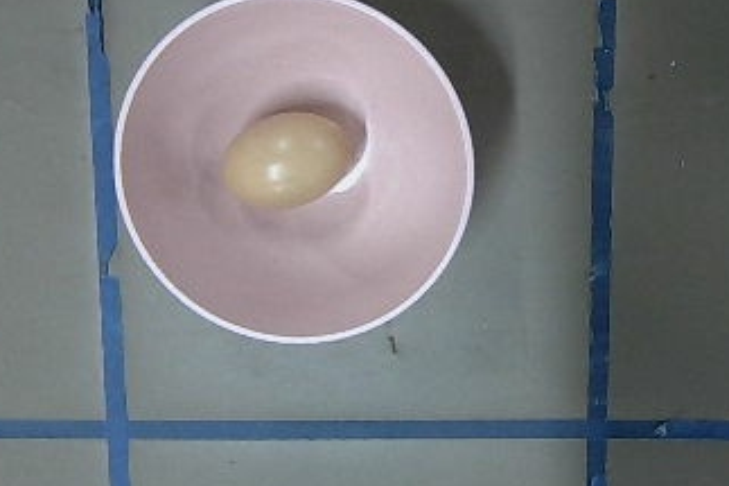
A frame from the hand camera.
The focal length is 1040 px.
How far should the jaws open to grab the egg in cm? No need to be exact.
approx. 6 centimeters
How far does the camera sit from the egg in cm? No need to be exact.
approx. 46 centimeters
